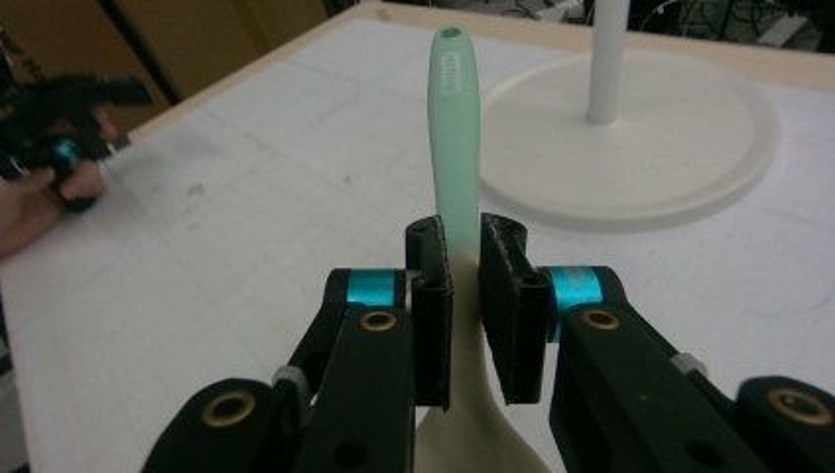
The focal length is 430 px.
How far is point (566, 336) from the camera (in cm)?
6.9
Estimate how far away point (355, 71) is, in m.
0.497
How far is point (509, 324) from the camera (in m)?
0.081
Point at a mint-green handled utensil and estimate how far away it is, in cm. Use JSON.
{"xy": [453, 73], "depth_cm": 12.0}
